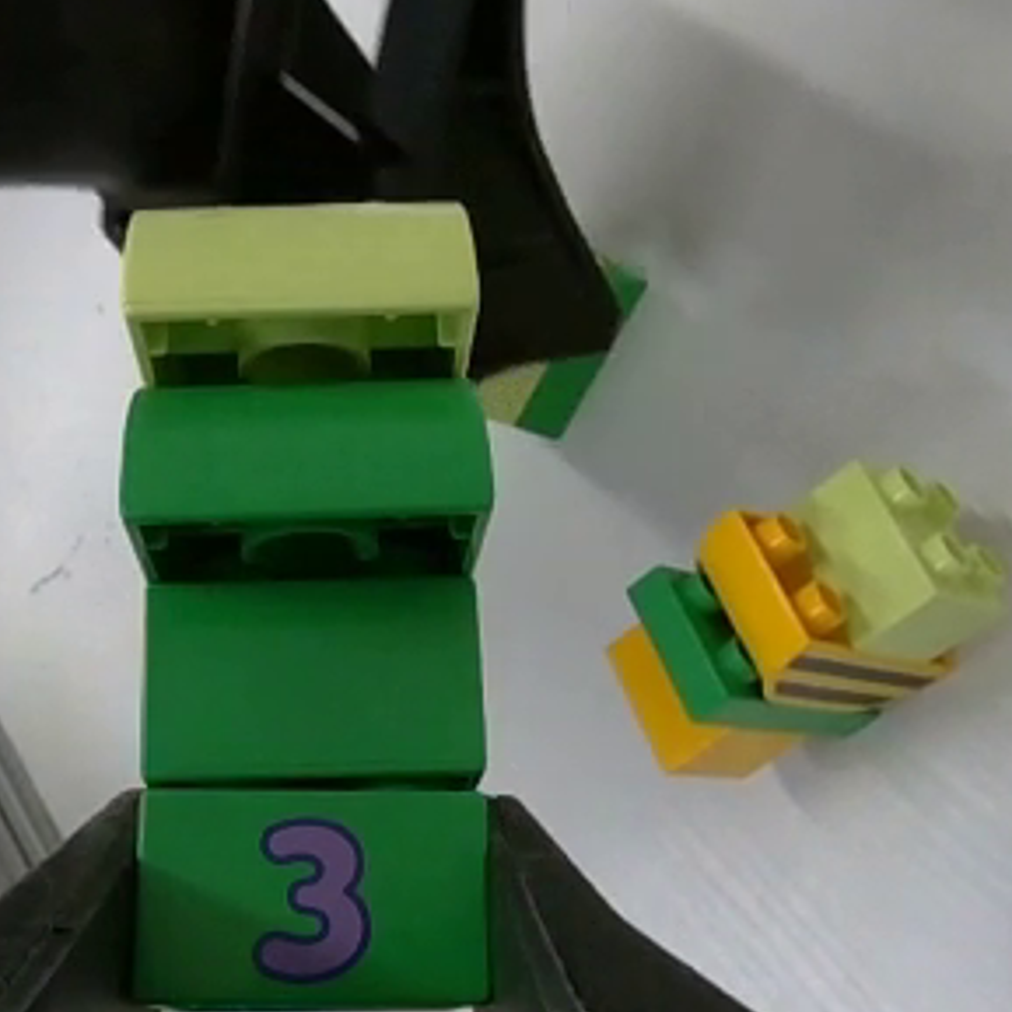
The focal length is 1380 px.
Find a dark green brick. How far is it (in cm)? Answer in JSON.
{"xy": [316, 481], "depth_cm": 12.1}
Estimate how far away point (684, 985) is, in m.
0.092
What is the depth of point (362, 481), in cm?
12.1
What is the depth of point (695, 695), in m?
0.262
